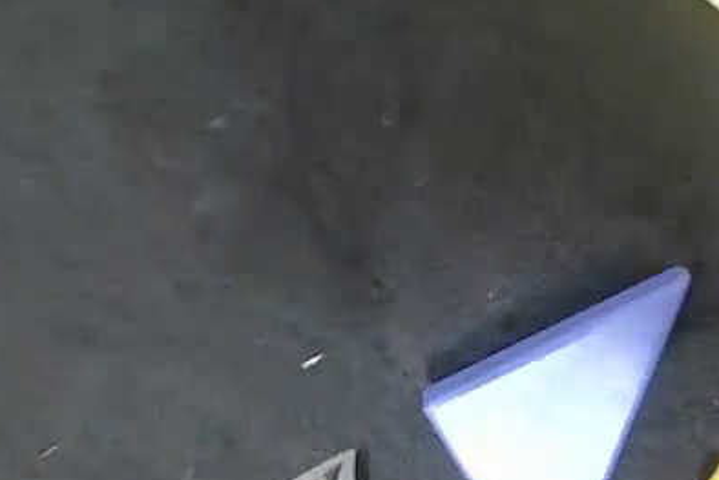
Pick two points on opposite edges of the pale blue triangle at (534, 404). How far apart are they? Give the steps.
Real size ≈ 3.1 cm
Edges: (457, 373), (622, 441)
Apparent size = √((622 − 457)² + (441 − 373)²) = 178 px
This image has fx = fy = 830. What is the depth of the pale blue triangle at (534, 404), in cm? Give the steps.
Distance from the camera = focal length × real size ÷ apparent size = 830 × 3.1 ÷ 178 = 14.5 cm
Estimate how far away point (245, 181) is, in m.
0.14
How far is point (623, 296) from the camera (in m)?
0.14
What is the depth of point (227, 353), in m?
0.15
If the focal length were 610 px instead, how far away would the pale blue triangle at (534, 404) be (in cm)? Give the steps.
Distance from the camera = focal length × real size ÷ apparent size = 610 × 3.1 ÷ 178 = 10.6 cm
